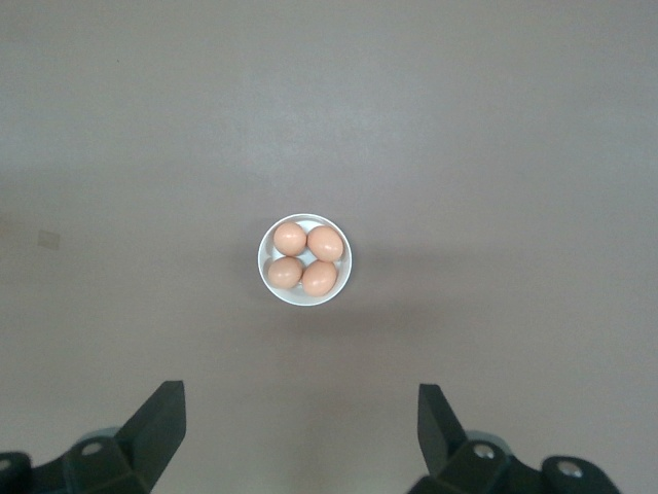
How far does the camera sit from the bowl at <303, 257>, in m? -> 0.529 metres.
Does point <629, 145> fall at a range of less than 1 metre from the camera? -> Yes.
